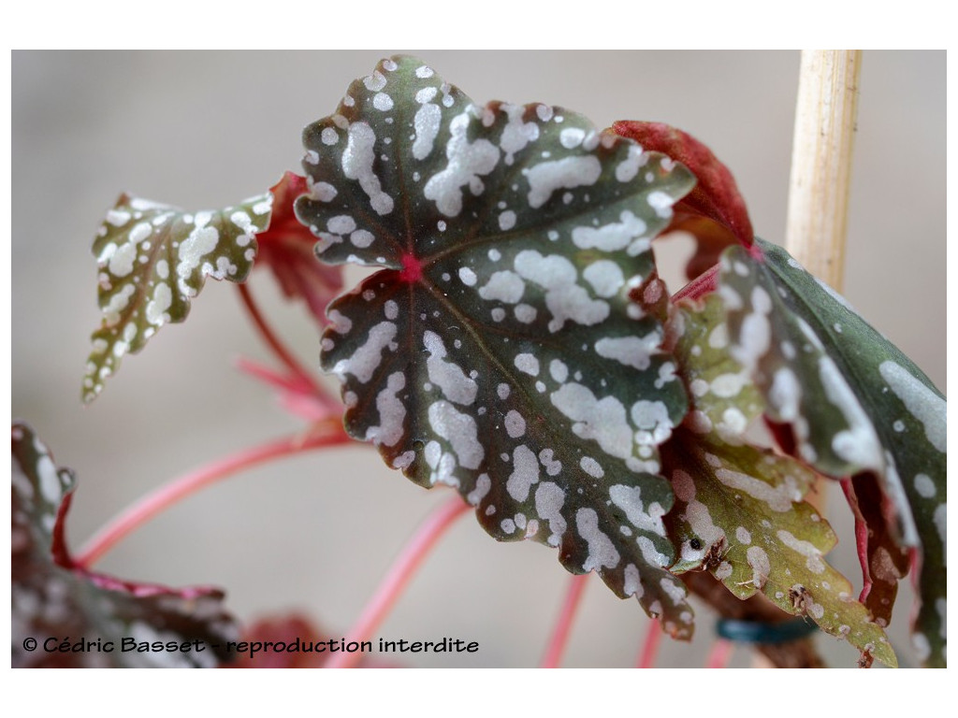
camera to the dark red leaf at (89, 594) distance pls
a. 8cm b. 15cm
Answer:
b
